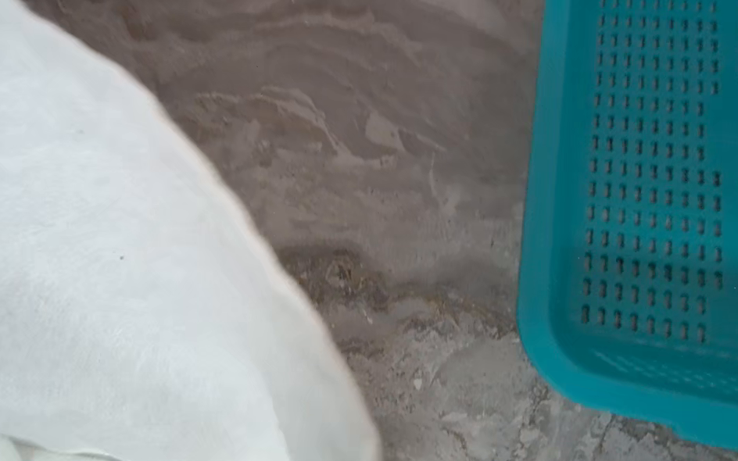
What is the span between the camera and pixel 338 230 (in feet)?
1.169

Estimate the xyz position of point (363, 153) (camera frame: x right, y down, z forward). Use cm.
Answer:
(-0.5, -5.2, 36.9)

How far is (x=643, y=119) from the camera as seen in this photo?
0.341 metres

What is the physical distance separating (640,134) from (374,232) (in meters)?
0.183

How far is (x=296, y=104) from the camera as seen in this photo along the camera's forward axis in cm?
38.8

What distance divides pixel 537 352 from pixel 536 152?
84mm

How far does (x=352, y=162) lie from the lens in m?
0.368

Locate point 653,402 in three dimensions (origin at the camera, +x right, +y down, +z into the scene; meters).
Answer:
(0.109, 0.062, 0.205)

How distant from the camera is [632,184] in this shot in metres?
0.330

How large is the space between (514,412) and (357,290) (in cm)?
11.6

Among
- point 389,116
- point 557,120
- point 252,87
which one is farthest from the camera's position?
point 252,87

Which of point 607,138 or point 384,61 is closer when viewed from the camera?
point 607,138

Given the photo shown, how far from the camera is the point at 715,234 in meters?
0.320

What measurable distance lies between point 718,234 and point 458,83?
0.187 meters

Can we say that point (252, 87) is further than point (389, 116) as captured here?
Yes

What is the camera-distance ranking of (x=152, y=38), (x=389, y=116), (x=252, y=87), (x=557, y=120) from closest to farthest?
(x=557, y=120) → (x=389, y=116) → (x=252, y=87) → (x=152, y=38)

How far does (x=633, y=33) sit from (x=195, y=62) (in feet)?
1.072

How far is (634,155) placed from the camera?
1.099 ft

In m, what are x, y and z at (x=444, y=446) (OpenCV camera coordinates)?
(0.043, 0.117, 0.310)

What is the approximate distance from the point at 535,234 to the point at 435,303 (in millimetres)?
115

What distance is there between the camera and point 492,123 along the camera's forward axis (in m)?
0.360

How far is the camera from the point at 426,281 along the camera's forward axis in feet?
1.107

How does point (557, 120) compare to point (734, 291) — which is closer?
point (557, 120)
